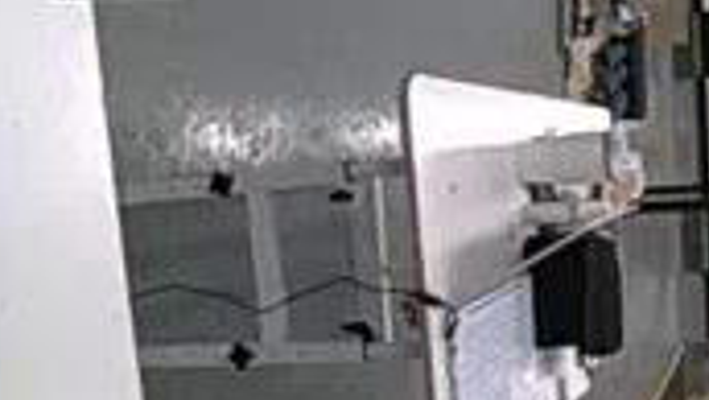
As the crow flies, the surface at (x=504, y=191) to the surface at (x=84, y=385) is 1.01 m.
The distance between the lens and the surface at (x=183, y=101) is 1.97 m.
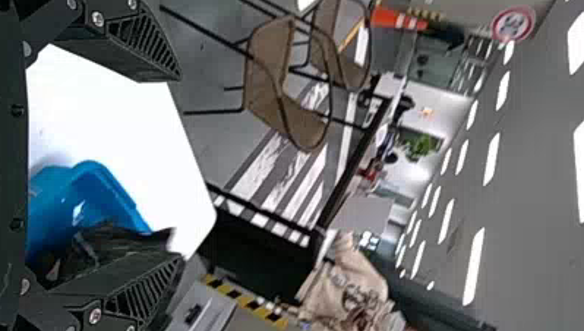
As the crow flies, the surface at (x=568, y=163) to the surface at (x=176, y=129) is 4.12 m.
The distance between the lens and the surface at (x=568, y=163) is 3.28 m.
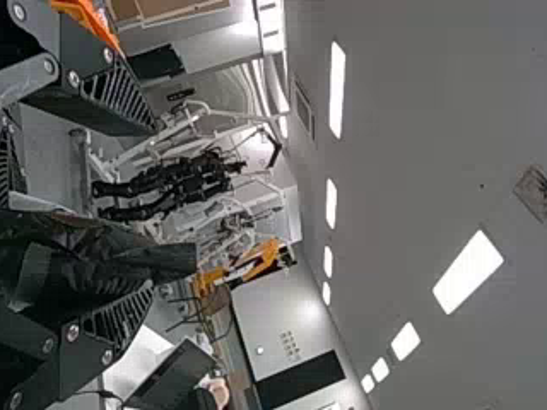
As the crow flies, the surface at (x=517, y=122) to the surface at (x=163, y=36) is 4.82 m.
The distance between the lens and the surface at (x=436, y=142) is 2.75 m.
